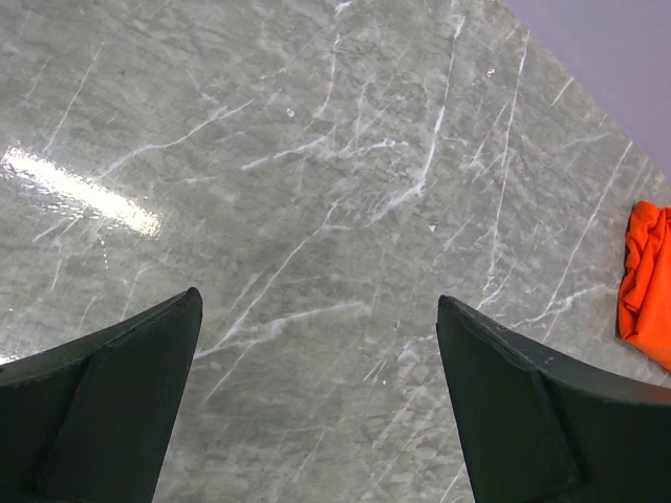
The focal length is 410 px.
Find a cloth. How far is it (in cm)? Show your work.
Position in the image: (644, 299)
Edges: (644, 201), (644, 352)
Apparent span = 352 - 201 = 151 px
Real span ~ 20.7 cm
Distance from the camera = focal length * real span / apparent span = 410 * 20.7 / 151 = 56.2 cm
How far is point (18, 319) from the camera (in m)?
0.259
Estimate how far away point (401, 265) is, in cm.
39.4
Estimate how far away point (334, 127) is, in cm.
36.6
